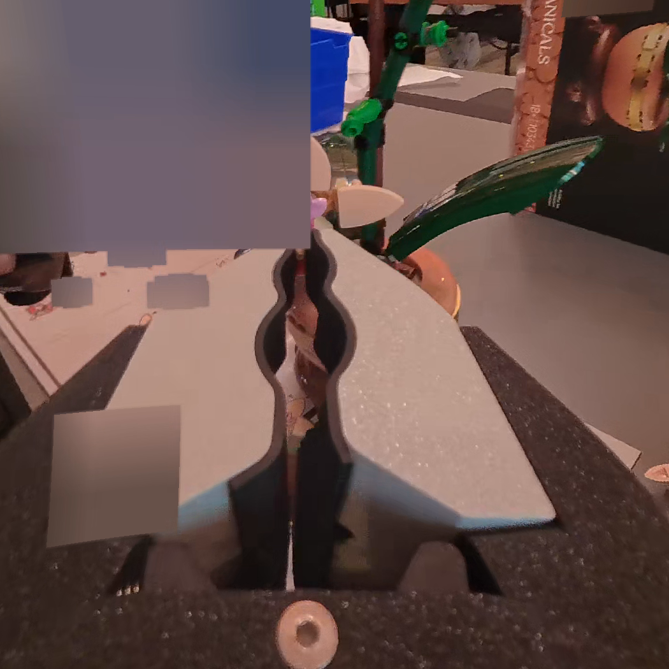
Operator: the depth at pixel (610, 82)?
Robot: Approximately 0.326 metres.
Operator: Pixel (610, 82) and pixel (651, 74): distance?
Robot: Approximately 0.024 metres.
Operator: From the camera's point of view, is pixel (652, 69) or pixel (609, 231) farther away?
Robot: Pixel (609, 231).
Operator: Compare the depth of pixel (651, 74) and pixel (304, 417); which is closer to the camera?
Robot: Pixel (304, 417).
